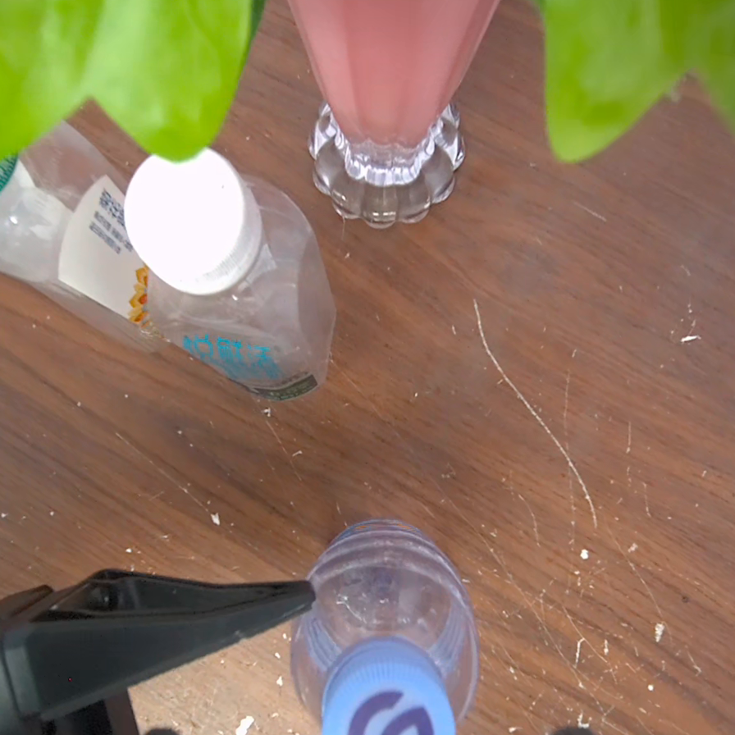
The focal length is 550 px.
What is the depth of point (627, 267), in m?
0.344
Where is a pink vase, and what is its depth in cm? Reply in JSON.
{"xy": [395, 11], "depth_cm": 17.8}
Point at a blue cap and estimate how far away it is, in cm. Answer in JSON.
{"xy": [390, 732], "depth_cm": 12.6}
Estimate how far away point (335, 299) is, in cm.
34.4
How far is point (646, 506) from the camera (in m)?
0.331
